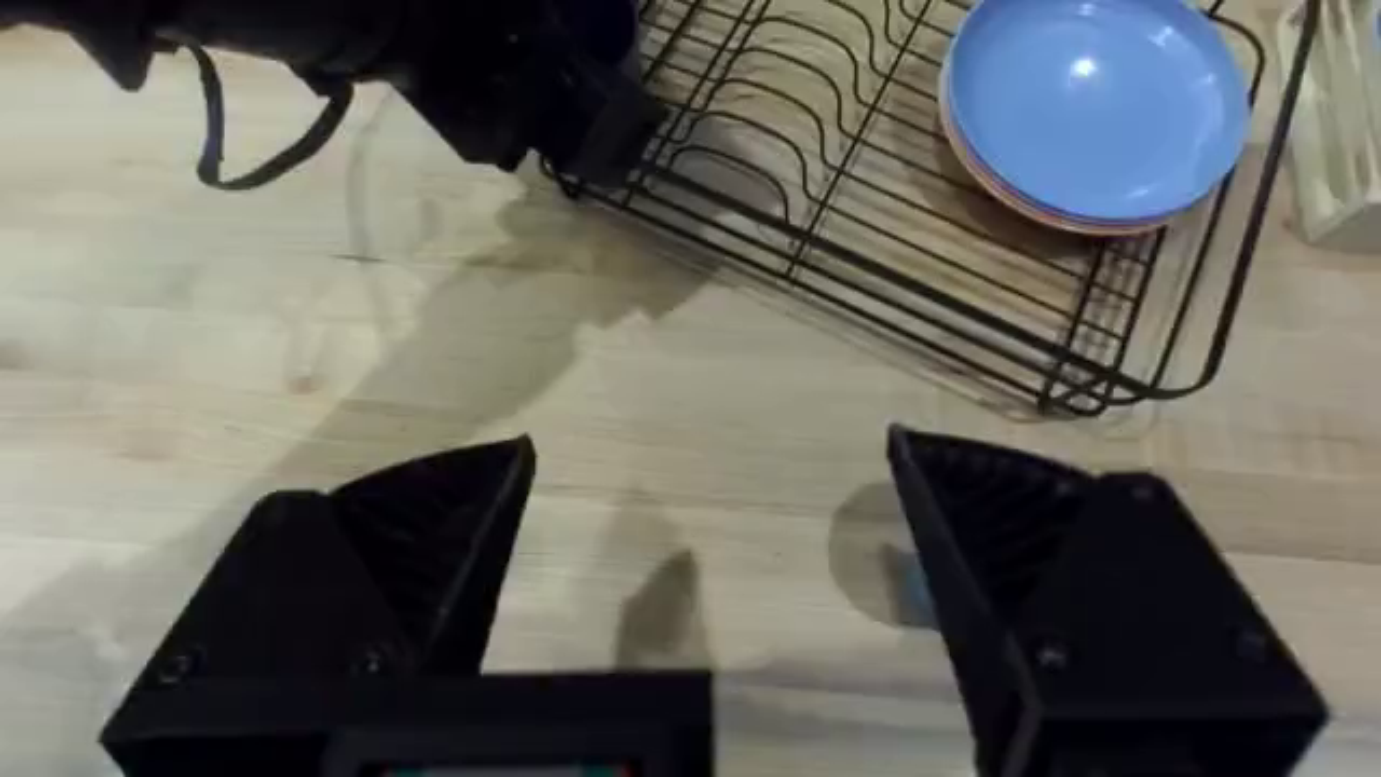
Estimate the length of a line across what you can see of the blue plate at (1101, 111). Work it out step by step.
True size ≈ 17.4 cm
Opposite edges: (952, 111), (1248, 111)
Size in the image = 1248 − 952 = 296 px
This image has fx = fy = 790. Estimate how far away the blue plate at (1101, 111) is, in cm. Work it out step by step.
Distance = focal length × true size / size in the image = 790 × 17.4 / 296 = 46.4 cm
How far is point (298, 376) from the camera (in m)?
0.460
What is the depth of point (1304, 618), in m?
0.418
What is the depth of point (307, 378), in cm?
46.0
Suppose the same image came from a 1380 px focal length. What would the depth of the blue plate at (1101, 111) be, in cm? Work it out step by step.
Distance = focal length × true size / size in the image = 1380 × 17.4 / 296 = 81.1 cm
